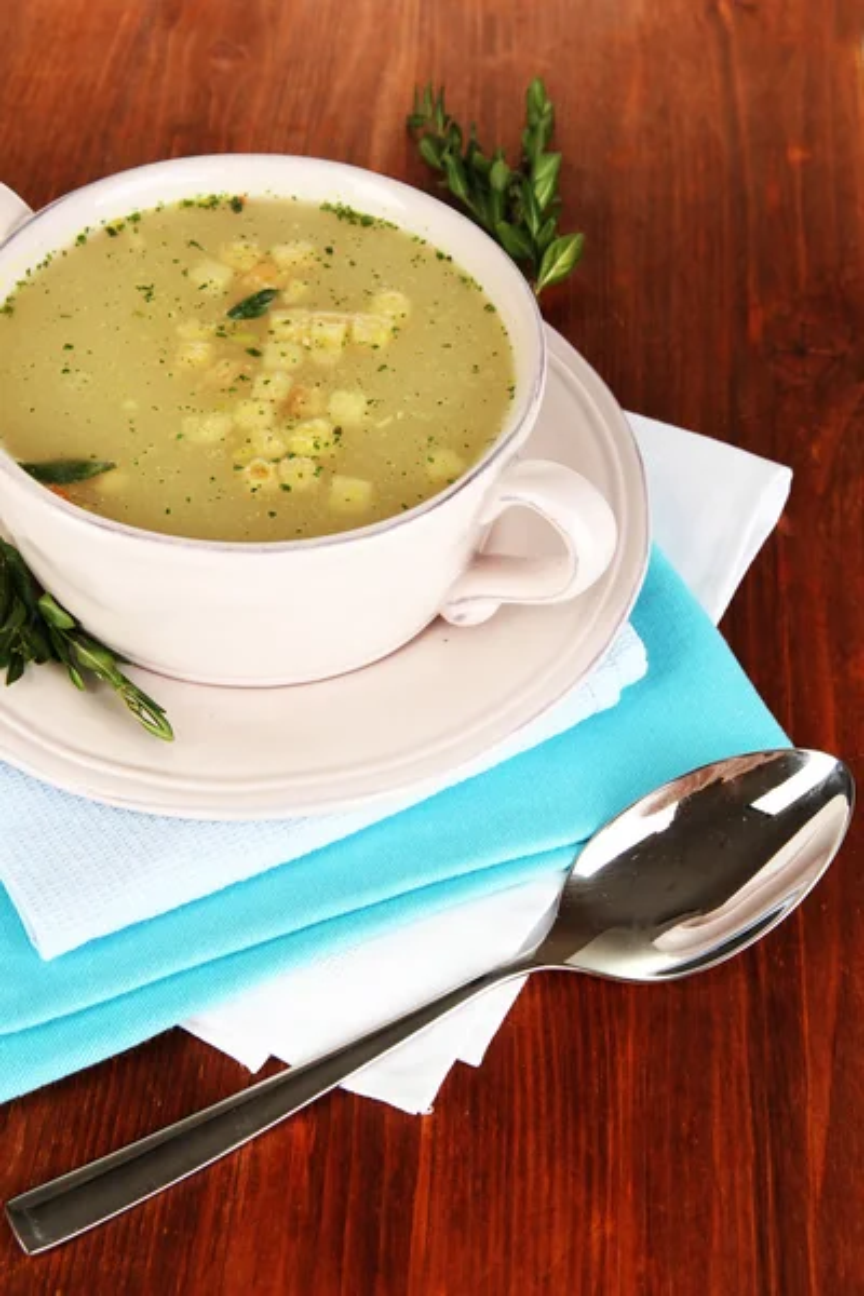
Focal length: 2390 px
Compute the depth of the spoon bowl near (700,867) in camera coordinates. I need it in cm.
approximately 46.8 cm
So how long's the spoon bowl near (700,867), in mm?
approximately 71 mm
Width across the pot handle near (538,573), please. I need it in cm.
approximately 2.4 cm
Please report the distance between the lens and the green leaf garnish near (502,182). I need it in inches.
approximately 23.8 in
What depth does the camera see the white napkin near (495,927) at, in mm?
approximately 460 mm
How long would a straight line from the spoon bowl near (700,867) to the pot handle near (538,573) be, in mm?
approximately 66 mm
